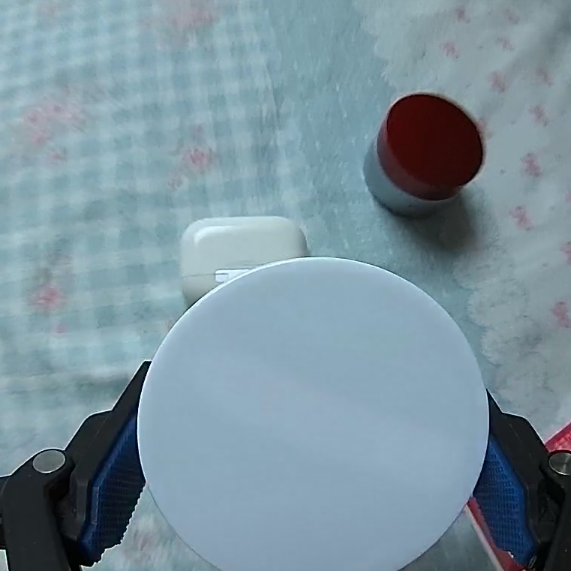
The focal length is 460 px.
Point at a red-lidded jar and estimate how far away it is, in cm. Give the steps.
Position in the image: (427, 150)
Edges: (377, 134), (470, 181)
Size in the image = √((470 − 377)² + (181 − 134)²) = 104 px
Physical size ≈ 4.9 cm
Depth = focal length × physical size ÷ size in the image = 460 × 4.9 ÷ 104 = 21.7 cm
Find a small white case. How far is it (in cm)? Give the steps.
Position in the image: (218, 248)
Edges: (180, 268), (291, 221)
Size in the image = √((291 − 180)² + (268 − 221)²) = 121 px
Physical size ≈ 5.5 cm
Depth = focal length × physical size ÷ size in the image = 460 × 5.5 ÷ 121 = 20.9 cm
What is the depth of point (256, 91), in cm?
24.7
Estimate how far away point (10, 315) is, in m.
0.19
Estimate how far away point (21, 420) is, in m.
0.18
